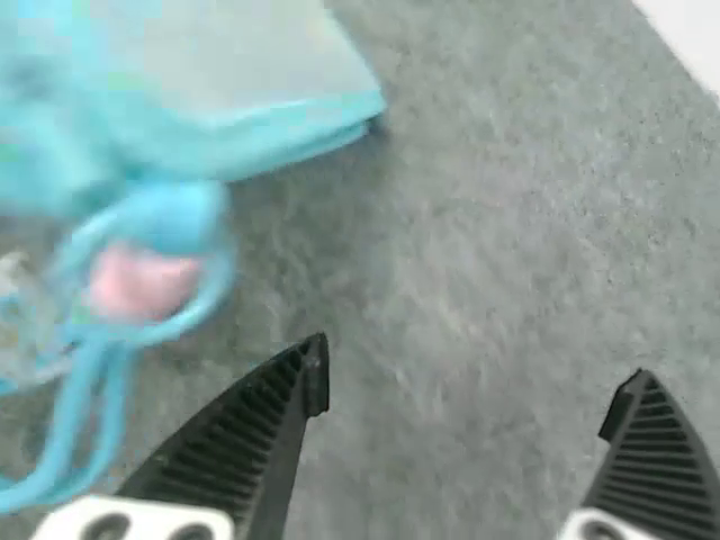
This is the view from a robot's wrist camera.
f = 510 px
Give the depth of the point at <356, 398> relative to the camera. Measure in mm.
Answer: Maybe 212 millimetres.
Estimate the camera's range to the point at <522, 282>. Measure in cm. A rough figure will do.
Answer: The point at <522, 282> sits about 25 centimetres away.
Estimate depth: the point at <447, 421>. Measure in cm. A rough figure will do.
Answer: About 22 centimetres from the camera.
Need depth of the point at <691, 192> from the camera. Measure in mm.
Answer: Looks like 303 millimetres.
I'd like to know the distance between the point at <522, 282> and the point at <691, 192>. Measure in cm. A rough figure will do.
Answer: Around 14 centimetres, point to point.
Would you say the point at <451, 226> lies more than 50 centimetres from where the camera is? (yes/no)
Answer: no
